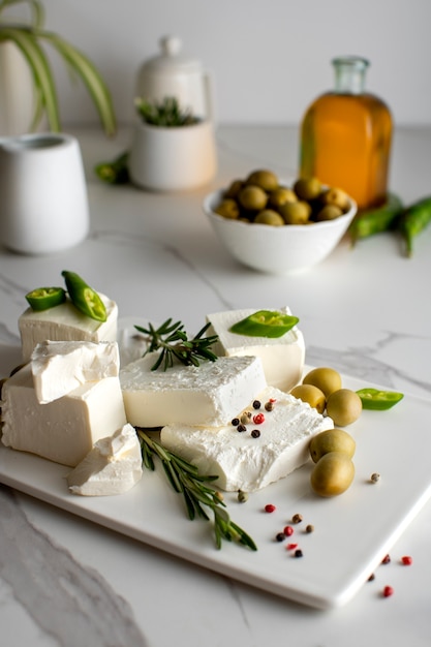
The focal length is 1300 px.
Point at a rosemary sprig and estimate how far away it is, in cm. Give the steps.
Position in the image: (193, 491)
Edge pixels: (136, 428), (253, 550)
Size in pixels = sqrt((253 - 136)**2 + (550 - 428)**2) = 169 px
Physical size ~ 8.8 cm
Distance = focal length * physical size / size in pixels = 1300 * 8.8 / 169 = 67.7 cm
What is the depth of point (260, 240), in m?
0.893
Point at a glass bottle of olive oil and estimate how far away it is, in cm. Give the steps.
Position in the image: (348, 136)
Edge pixels: (341, 57), (360, 208)
Size in pixels = sqrt((360 - 341)**2 + (208 - 57)**2) = 152 px
Physical size ~ 11.5 cm
Distance = focal length * physical size / size in pixels = 1300 * 11.5 / 152 = 98.4 cm
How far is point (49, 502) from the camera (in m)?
0.689
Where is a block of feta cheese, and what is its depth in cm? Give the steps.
Position in the image: (249, 447)
Edge pixels: (164, 447), (332, 426)
Size in pixels = sqrt((332 - 164)**2 + (447 - 426)**2) = 169 px
Physical size ~ 9.0 cm
Distance = focal length * physical size / size in pixels = 1300 * 9.0 / 169 = 69.2 cm
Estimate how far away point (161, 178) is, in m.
1.067
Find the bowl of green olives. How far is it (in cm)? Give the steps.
Position in the image: (279, 221)
Edge pixels: (208, 217), (349, 223)
Size in pixels = sqrt((349 - 208)**2 + (223 - 217)**2) = 141 px
Physical size ~ 9.9 cm
Distance = focal length * physical size / size in pixels = 1300 * 9.9 / 141 = 91.3 cm
